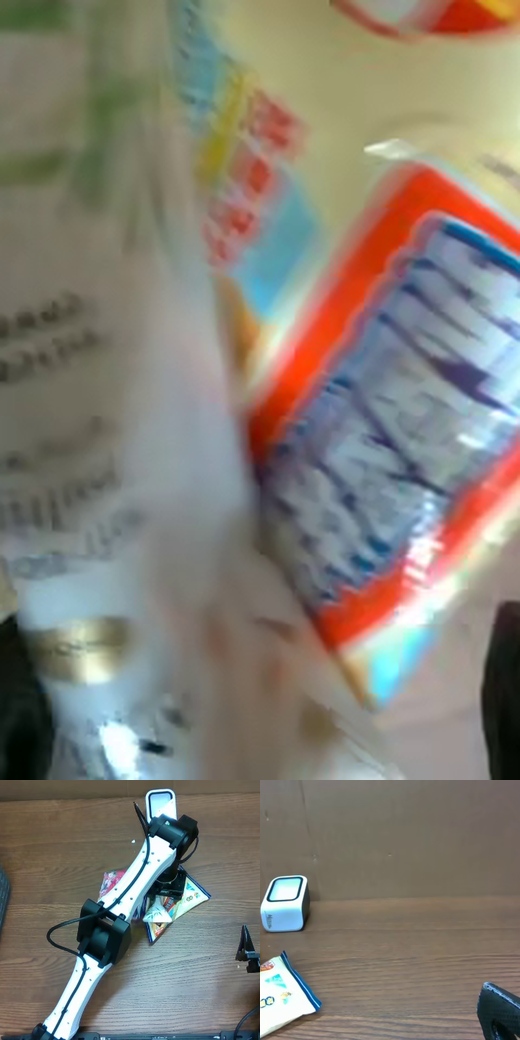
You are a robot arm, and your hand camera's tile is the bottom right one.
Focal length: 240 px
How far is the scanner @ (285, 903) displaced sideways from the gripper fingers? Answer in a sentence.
Compared with the fingertips, the scanner @ (285, 903) sits off to the side by 17 centimetres left.
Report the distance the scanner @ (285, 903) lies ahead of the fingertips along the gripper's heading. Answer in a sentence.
Along the gripper's pointing direction, the scanner @ (285, 903) lies ahead of the fingertips by 38 centimetres.
